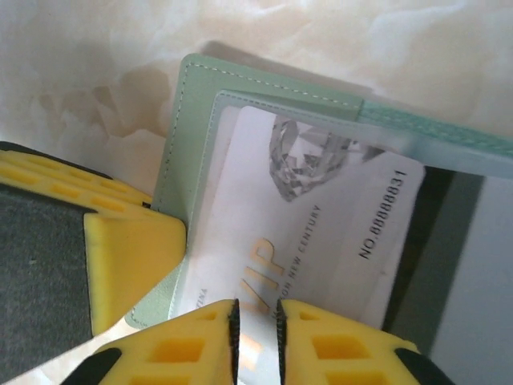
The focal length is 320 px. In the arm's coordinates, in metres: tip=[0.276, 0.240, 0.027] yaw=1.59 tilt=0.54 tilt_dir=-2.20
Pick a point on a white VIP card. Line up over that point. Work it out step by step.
White VIP card: pixel (321, 233)
Spot straight below the gripper: (267, 305)
Error right in the picture ~ 0.016 m
Error up in the picture ~ 0.025 m
Picture right, in the arm's axes = (cos(yaw), sin(yaw)) = (cos(1.59), sin(1.59)) = (-0.019, 1.000)
Picture up, in the arm's axes = (-sin(yaw), cos(yaw)) = (-1.000, -0.019)
Move = error right * picture right + error up * picture up = 0.016 * (-0.019, 1.000) + 0.025 * (-1.000, -0.019) = (-0.025, 0.016) m
Goal = tip + move = (0.276, 0.240) + (-0.025, 0.016) = (0.251, 0.256) m
Length of the move = sqrt((-0.025)**2 + 0.016**2) = 0.030 m
Lined up to begin with (within 0.02 m)? 0.030 >= 0.02, so no
